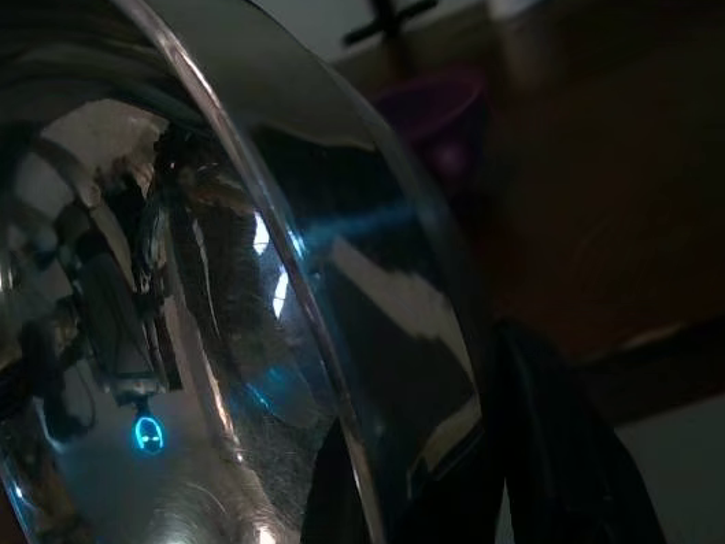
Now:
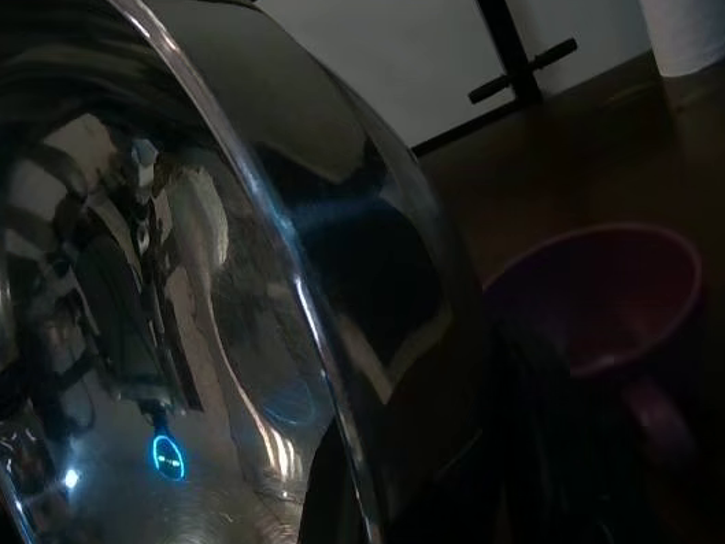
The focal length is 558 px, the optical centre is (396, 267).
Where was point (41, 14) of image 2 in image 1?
on the gripper
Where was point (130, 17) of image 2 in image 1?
on the gripper
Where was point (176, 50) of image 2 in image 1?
on the gripper
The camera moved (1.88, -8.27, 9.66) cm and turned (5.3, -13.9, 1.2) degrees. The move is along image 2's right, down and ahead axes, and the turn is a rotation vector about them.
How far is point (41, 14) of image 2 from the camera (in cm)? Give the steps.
In image 1: it moves with the camera, so can't triangulate
Depth by eye: about 8.6 cm
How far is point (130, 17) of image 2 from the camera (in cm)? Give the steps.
In image 1: it moves with the camera, so can't triangulate
Depth by eye: about 6.3 cm
